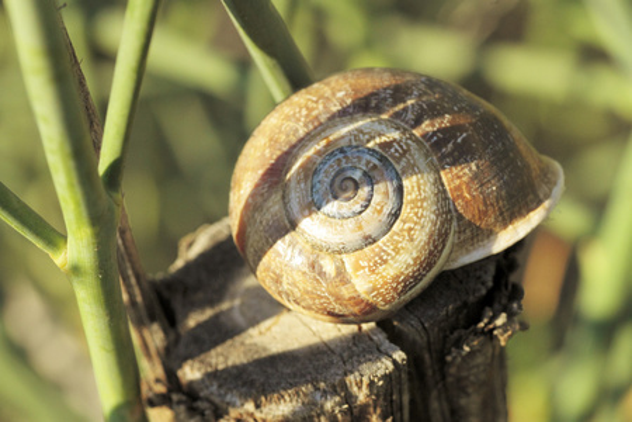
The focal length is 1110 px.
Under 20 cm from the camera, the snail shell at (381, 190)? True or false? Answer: True
